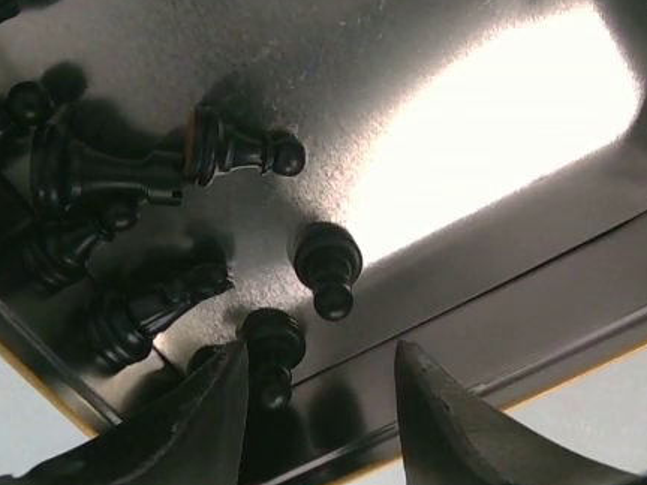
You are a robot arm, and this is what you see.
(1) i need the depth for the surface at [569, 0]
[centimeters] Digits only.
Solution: 16
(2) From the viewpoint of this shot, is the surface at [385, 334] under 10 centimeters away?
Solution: Nope
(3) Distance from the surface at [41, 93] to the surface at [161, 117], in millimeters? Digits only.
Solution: 31
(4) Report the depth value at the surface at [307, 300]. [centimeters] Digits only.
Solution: 19
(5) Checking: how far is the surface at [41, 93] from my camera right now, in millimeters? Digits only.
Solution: 146
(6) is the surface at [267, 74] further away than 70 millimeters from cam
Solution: Yep
